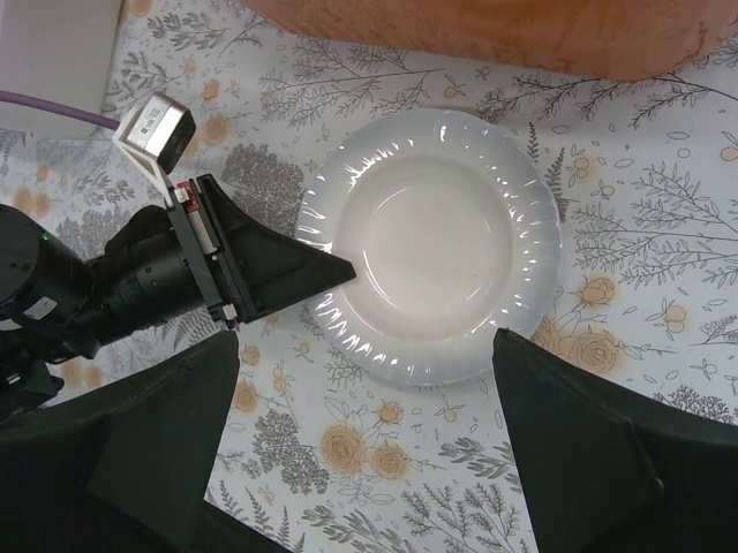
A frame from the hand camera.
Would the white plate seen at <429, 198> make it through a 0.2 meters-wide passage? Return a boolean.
True

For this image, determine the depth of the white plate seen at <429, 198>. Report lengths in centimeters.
That's 32.5 centimeters.

